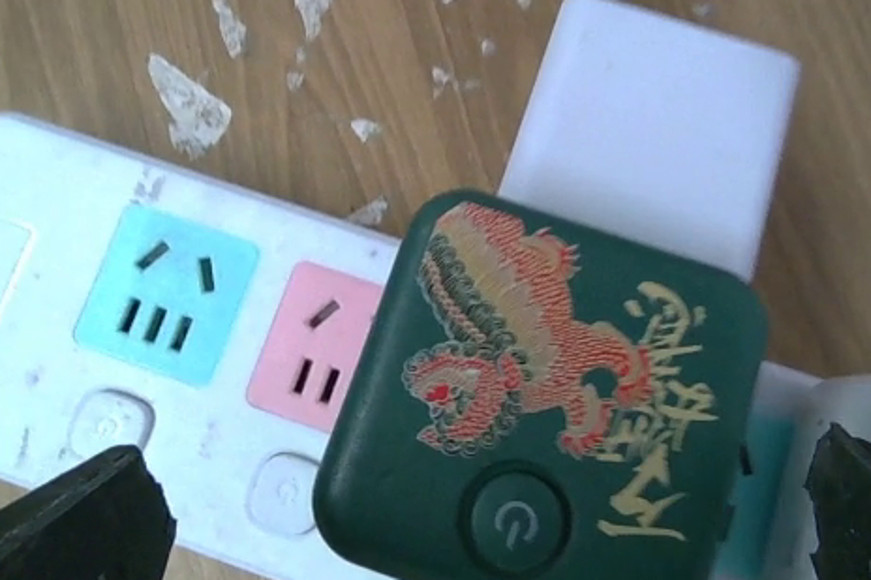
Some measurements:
Query: The round power button remains still. In the picture, must the dark green block at (x=560, y=365) travel down or up to get to it?
Result: down
Query: Does steering the gripper right carry it away from the dark green block at (x=560, y=365)? (yes/no)
Result: No
